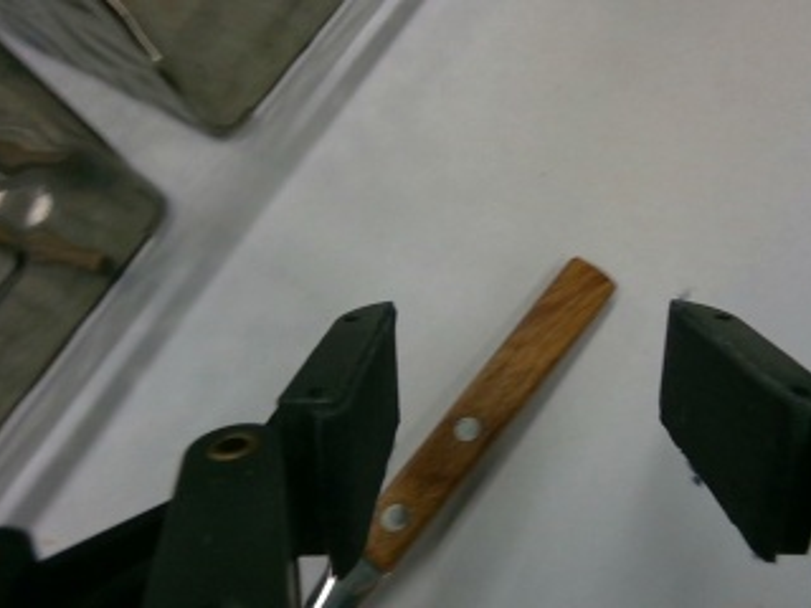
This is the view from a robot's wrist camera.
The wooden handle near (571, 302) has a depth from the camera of 0.157m.
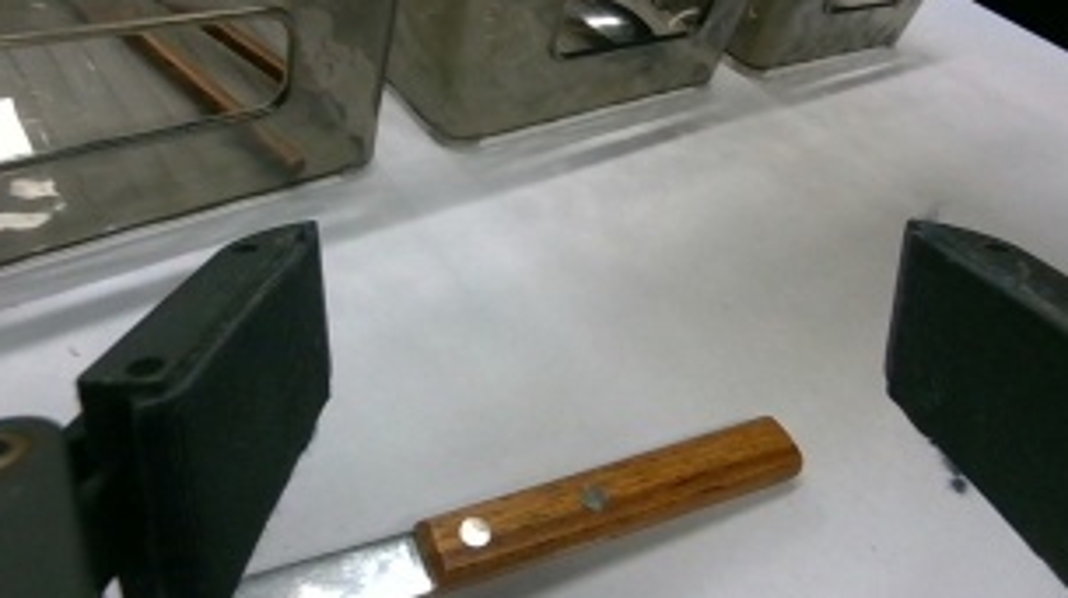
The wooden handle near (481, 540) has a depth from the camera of 0.146m.
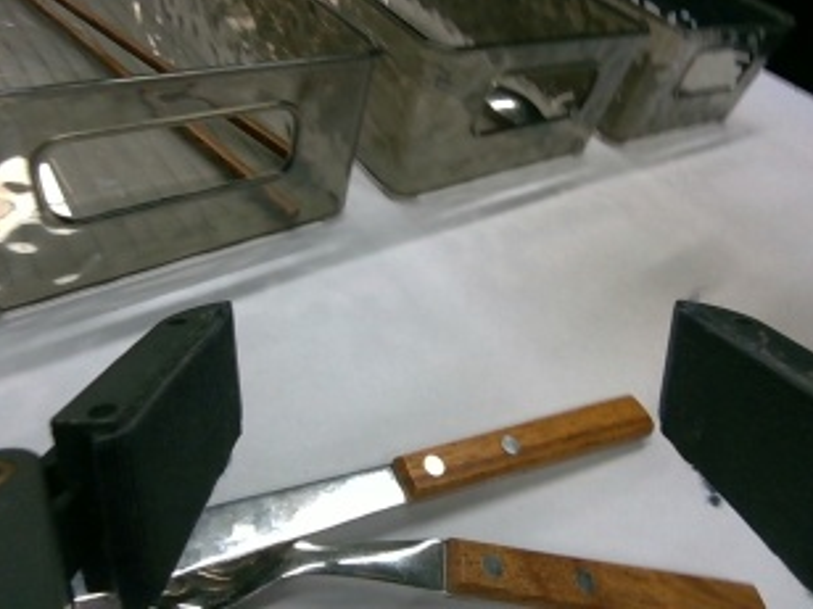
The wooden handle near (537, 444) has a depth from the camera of 0.180m.
